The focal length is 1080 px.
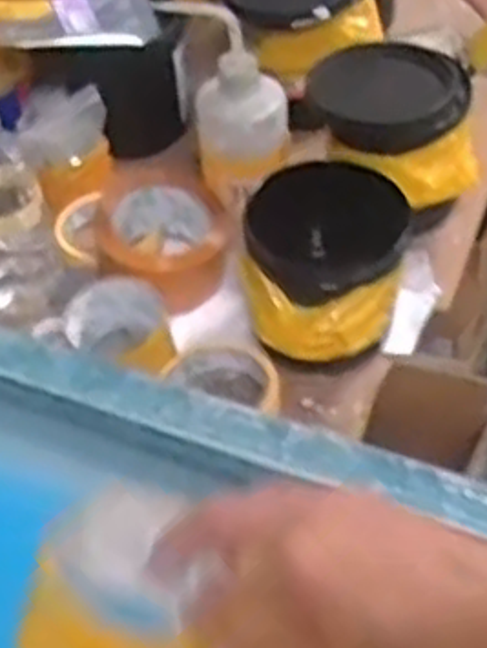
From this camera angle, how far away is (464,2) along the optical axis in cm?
124.4

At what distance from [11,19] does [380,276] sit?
0.444 meters

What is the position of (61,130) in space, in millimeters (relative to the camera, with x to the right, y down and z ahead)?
(-160, -167, 980)

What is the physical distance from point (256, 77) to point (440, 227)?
8.42 inches

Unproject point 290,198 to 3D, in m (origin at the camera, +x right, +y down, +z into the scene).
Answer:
(0.035, -0.091, 0.807)

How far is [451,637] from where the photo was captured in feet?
1.276

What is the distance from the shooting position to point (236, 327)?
0.928 metres

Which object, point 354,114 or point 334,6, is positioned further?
point 334,6

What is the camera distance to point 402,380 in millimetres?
1429

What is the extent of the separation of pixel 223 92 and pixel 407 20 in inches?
18.23

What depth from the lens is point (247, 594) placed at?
0.419 m

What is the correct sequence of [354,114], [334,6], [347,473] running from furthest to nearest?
1. [334,6]
2. [354,114]
3. [347,473]

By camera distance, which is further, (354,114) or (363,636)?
(354,114)

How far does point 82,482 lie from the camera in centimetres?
76.9

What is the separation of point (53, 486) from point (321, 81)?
38.6 centimetres

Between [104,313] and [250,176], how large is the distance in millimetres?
164

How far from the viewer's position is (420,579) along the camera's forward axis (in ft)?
1.294

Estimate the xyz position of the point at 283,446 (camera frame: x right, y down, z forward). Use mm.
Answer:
(27, 83, 724)

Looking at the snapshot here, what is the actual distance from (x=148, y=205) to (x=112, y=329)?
113 millimetres

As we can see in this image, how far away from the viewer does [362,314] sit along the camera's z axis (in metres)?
0.788

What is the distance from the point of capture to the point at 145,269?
87.1 centimetres

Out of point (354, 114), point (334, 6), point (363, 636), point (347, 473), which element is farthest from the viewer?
point (334, 6)

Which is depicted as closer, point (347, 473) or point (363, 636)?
point (363, 636)
